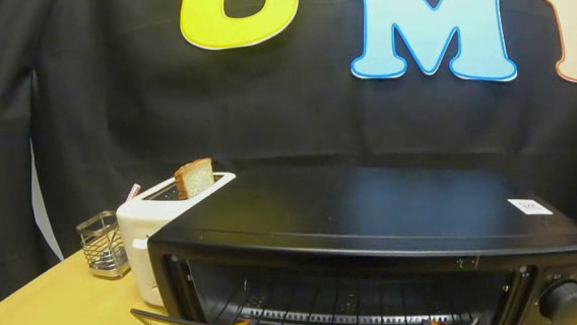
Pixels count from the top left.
What's farther from the viewpoint: the white pop-up toaster at (156, 217) or the black toaster oven at (361, 249)?
Answer:
the white pop-up toaster
What's farther from the viewpoint: pixel (137, 295) or pixel (105, 28)?
Answer:
pixel (105, 28)
What's farther from the viewpoint: pixel (360, 176) or pixel (472, 66)?
Answer:
pixel (472, 66)
What's farther from the viewpoint: pixel (151, 173) or pixel (373, 37)?
Answer:
pixel (151, 173)
For this image, determine the depth of pixel (189, 273).
Answer:
roughly 22.9 centimetres
From the black toaster oven at (361, 249), how far is the white pop-up toaster at (156, 217)?
Answer:
roughly 26.5 centimetres
